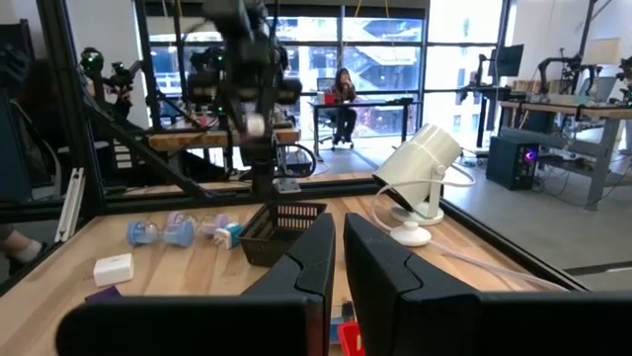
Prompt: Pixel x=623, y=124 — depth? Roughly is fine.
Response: approx. 2.6 m

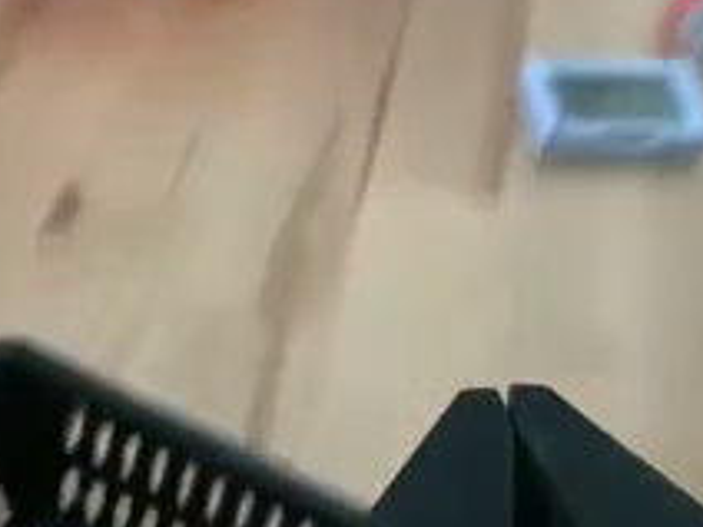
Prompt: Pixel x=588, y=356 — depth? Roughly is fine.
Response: approx. 0.3 m

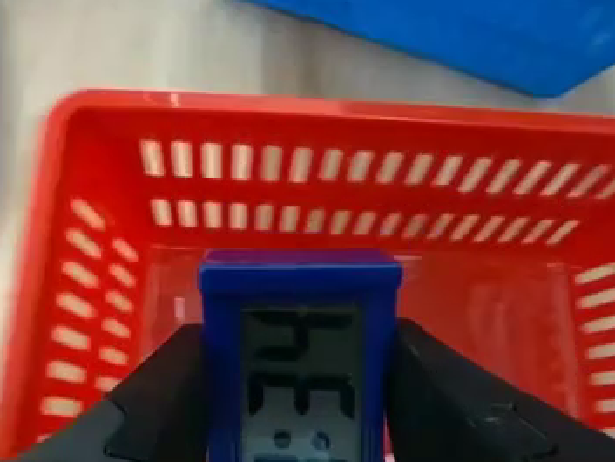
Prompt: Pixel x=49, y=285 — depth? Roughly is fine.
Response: approx. 0.1 m

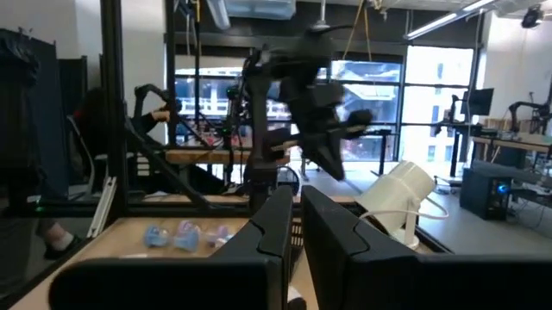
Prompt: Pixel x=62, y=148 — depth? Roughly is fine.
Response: approx. 3.1 m

